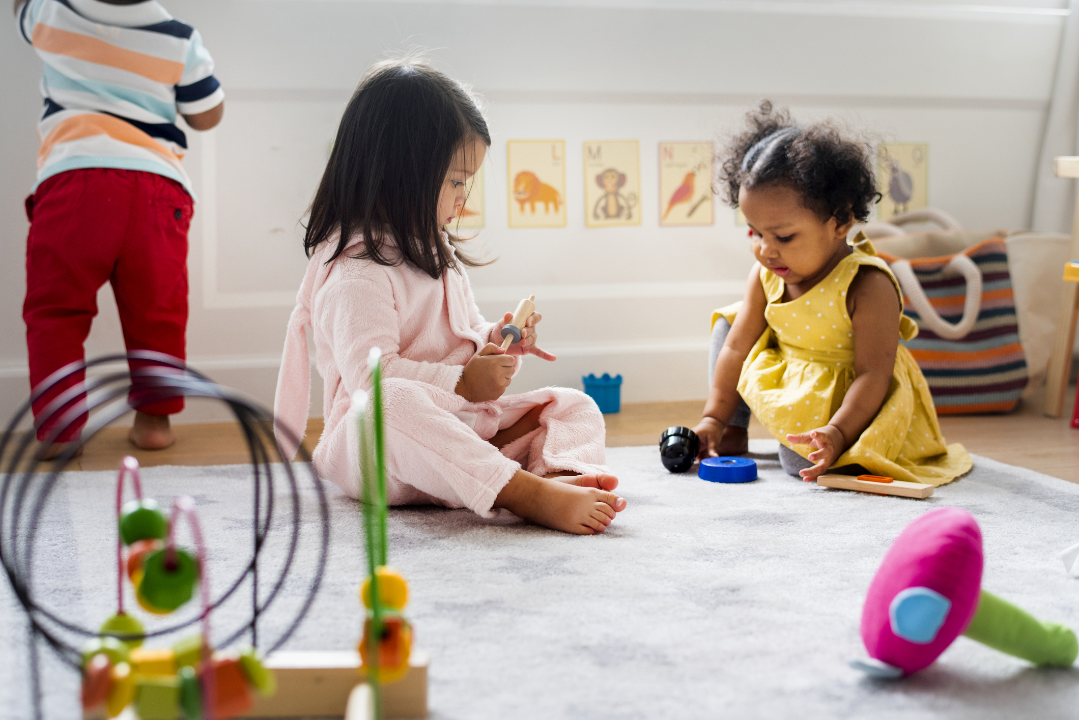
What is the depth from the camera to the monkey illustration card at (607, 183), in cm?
186.3
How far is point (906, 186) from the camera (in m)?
1.99
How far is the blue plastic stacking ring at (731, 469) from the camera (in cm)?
115.7
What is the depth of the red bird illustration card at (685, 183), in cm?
189.2
